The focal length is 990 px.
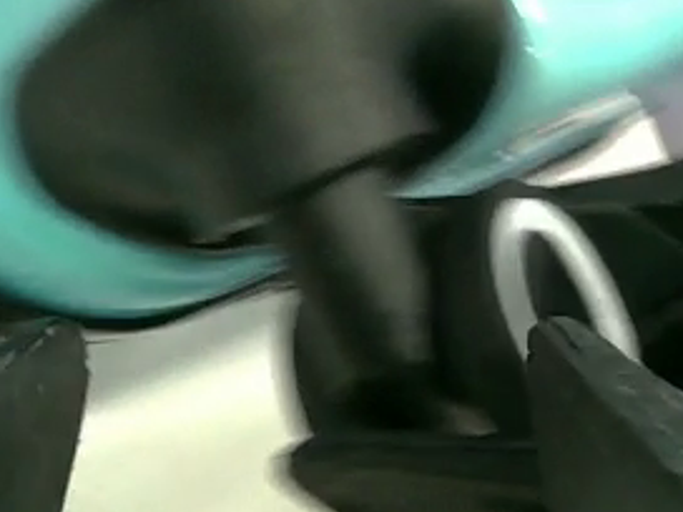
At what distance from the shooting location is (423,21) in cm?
17.8

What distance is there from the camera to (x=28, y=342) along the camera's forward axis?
0.448ft

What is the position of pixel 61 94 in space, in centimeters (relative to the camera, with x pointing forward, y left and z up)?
(17.4, 5.0, 2.9)

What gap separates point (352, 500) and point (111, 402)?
8.84 inches

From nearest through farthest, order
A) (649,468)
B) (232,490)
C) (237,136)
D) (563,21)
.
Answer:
(649,468)
(237,136)
(563,21)
(232,490)

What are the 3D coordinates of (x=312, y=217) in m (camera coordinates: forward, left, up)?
(0.163, 0.005, 0.006)

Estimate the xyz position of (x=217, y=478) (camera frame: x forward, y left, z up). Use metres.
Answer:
(0.399, 0.050, -0.090)

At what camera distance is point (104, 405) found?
374mm

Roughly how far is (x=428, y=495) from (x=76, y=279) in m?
0.088

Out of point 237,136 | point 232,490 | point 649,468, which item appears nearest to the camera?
point 649,468

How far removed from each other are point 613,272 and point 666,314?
20mm

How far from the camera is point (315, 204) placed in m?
0.163

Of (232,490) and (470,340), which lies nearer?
(470,340)

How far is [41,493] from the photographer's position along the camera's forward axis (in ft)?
0.429

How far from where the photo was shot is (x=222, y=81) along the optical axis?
0.160 metres

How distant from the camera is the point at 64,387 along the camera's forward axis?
0.465 feet

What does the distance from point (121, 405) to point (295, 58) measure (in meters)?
0.250

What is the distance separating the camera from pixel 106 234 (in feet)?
0.632

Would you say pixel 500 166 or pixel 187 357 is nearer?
pixel 500 166

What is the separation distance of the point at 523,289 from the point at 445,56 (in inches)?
1.82

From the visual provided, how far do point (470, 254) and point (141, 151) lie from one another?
0.060 m

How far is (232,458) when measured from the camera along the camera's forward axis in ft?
1.335
